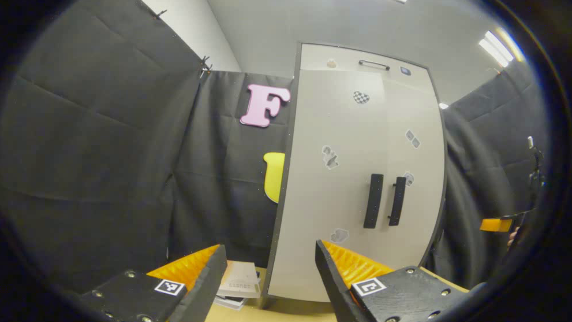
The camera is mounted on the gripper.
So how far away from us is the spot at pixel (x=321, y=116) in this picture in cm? Roughly 54.4 cm.
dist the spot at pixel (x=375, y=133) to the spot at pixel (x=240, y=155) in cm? Roughly 80.1 cm.
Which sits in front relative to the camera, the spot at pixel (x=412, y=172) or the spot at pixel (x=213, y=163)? The spot at pixel (x=412, y=172).
